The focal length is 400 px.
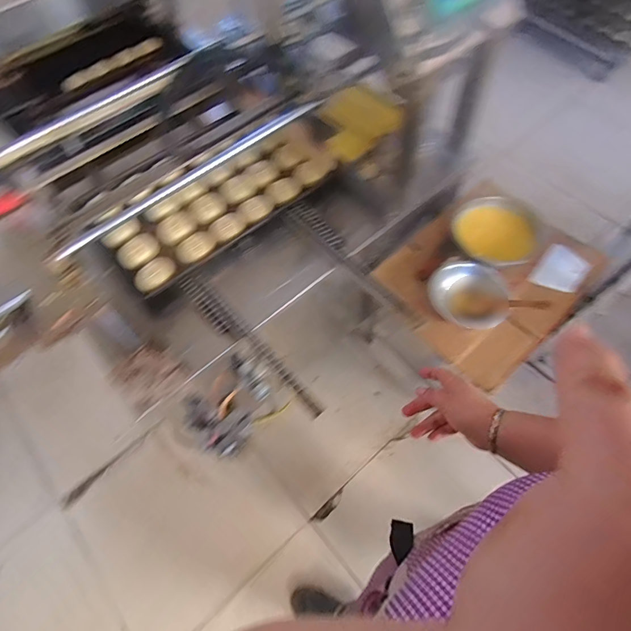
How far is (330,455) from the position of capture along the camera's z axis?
138.0cm

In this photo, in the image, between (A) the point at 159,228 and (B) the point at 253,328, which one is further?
(A) the point at 159,228

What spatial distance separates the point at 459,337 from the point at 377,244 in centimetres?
34.4

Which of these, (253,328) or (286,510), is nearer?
(253,328)

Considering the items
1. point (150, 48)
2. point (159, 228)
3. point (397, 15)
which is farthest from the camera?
point (150, 48)

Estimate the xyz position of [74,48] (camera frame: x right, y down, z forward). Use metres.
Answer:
(-0.778, -0.862, 1.304)

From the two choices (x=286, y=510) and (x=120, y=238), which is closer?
(x=120, y=238)

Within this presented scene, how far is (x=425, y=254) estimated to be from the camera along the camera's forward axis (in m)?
1.170

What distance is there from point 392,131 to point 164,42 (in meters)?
0.919

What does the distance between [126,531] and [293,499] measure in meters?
0.551

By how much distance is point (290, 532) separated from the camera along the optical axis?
51.01 inches

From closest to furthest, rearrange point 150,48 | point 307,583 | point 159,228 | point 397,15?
point 397,15, point 159,228, point 307,583, point 150,48

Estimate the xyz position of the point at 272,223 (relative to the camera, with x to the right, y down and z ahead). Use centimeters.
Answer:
(-10.9, -23.2, 101.6)

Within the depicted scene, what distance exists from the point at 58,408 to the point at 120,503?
21.13 inches

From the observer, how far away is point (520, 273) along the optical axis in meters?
1.039

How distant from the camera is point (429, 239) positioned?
3.775ft

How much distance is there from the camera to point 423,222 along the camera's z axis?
3.945 feet

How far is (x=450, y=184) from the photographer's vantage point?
1.205 metres

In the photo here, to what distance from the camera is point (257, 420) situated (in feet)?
4.706

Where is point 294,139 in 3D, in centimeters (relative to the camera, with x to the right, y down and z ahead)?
(-5.6, -45.9, 105.5)

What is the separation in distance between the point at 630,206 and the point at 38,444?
2.668m

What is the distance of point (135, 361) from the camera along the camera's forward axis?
834mm

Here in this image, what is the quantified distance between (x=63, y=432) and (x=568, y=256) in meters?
1.867
